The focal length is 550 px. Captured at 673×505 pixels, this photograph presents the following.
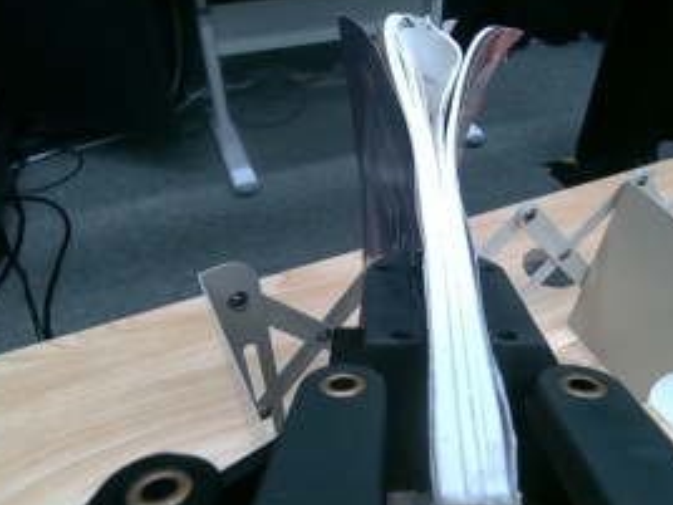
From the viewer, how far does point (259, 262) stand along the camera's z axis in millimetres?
1381

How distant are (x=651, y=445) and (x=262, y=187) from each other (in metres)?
1.591

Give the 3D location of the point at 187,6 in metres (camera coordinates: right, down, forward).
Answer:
(-0.456, -0.758, 1.737)

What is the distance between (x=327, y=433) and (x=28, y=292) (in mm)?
1461

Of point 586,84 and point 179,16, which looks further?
point 586,84

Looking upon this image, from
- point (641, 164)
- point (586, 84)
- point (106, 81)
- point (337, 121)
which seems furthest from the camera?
point (586, 84)

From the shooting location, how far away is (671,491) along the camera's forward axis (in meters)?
0.052

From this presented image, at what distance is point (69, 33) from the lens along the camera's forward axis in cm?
149.0

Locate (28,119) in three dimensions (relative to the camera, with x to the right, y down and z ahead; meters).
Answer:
(-0.982, -0.425, 1.830)

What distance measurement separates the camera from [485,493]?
0.063 metres

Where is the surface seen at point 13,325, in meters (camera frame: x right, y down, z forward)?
(-0.714, 0.163, 1.257)

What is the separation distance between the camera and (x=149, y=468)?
0.062 meters

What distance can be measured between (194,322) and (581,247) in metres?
0.333

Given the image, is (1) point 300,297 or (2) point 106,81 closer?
(1) point 300,297

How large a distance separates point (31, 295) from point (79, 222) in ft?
0.882

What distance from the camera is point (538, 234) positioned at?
296 millimetres

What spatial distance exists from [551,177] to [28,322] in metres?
1.444

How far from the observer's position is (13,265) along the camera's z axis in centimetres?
140.1

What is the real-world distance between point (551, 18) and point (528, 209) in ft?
7.621

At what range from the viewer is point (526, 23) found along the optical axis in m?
2.224

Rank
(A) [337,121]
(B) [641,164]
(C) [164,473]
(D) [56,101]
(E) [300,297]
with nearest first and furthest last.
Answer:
(C) [164,473] → (E) [300,297] → (B) [641,164] → (D) [56,101] → (A) [337,121]

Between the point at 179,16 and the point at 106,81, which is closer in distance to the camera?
the point at 106,81

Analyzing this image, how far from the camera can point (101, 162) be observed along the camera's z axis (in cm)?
172.6
